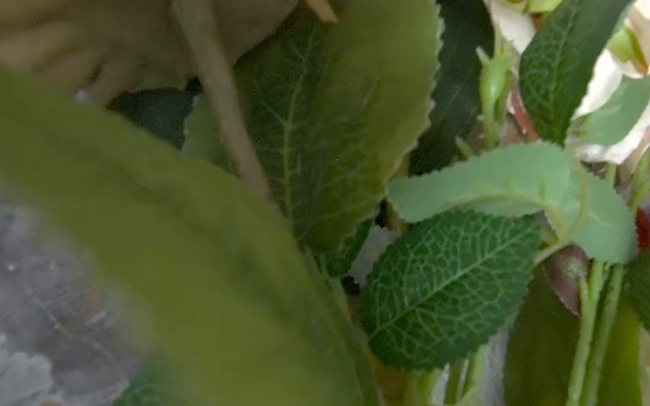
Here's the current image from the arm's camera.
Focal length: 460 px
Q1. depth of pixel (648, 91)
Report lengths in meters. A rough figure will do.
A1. 0.15

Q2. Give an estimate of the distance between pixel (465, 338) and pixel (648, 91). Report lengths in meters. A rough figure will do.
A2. 0.12

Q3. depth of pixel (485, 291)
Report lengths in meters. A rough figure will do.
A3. 0.09

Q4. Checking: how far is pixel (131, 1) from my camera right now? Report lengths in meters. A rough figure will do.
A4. 0.10

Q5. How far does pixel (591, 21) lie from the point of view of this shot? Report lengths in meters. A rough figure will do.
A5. 0.10

